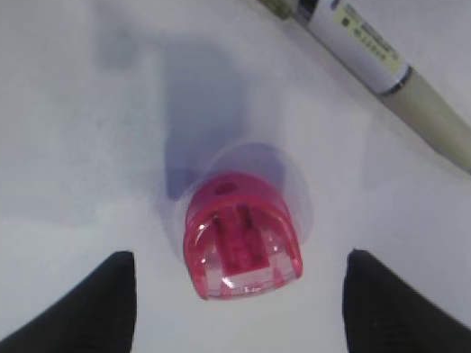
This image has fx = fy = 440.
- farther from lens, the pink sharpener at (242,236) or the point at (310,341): point at (310,341)
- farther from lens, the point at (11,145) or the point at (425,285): point at (425,285)
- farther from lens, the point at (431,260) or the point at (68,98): point at (431,260)
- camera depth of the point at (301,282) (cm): 16.6
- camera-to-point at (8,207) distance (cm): 14.6
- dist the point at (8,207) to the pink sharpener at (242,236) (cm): 7.8
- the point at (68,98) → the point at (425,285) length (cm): 14.2
